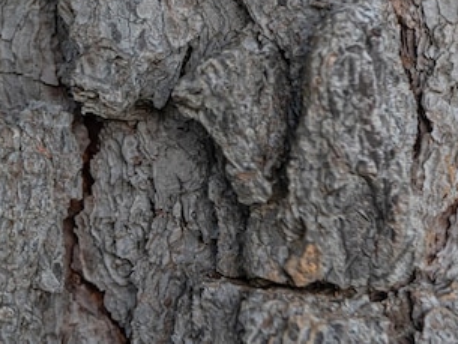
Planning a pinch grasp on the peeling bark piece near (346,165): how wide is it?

Roughly 36 millimeters

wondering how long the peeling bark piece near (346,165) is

Roughly 85 millimeters

